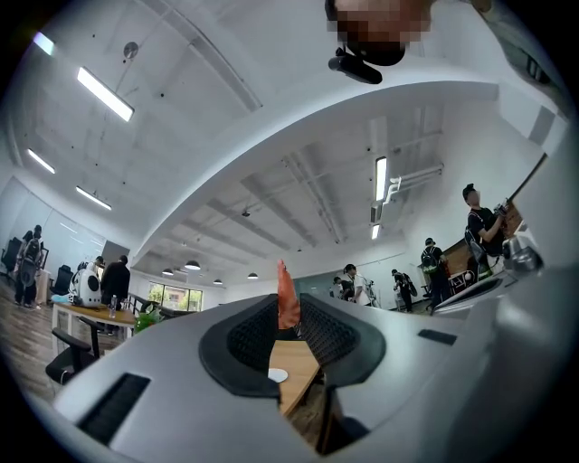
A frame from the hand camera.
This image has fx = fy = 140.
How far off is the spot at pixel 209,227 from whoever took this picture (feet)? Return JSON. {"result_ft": 15.3}
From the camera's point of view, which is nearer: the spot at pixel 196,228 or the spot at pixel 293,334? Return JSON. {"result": "spot at pixel 293,334"}
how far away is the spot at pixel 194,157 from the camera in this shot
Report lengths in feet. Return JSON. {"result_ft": 7.6}
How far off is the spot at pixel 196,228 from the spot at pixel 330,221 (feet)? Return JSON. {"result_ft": 15.3}
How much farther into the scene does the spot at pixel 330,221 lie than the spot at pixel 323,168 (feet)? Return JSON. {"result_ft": 5.3}
